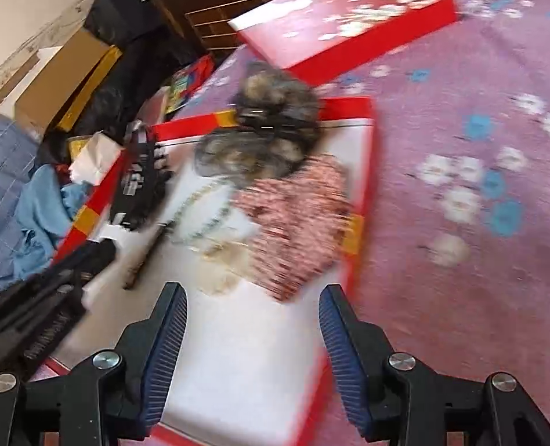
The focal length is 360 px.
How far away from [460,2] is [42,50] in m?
1.420

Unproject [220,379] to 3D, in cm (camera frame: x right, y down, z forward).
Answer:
(-3.0, 9.2, 19.4)

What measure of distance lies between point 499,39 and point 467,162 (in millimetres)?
188

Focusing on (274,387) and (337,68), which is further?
(337,68)

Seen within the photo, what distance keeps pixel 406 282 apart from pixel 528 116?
0.169 m

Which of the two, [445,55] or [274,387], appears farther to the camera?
[445,55]

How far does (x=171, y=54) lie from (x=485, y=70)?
1089mm

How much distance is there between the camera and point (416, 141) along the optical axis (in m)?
0.249

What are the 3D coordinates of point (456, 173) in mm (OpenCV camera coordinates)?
(124, -32, 218)

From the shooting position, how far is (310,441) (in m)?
0.155

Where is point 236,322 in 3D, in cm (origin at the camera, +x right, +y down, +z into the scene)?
(-2.3, 6.1, 21.2)

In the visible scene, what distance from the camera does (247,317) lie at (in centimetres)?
21.2

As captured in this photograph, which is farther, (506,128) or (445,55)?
(445,55)

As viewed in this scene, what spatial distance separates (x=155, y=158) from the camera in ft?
0.997

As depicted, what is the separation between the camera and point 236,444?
0.167m

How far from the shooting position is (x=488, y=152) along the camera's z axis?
0.216 m

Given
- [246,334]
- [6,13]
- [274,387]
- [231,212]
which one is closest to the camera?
[274,387]

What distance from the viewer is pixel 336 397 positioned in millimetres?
168

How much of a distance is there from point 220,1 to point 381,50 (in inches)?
29.61

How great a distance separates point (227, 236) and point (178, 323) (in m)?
0.151

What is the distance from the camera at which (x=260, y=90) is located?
0.847 feet

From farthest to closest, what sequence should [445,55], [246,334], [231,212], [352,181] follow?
[445,55]
[231,212]
[352,181]
[246,334]

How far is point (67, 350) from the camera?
250mm
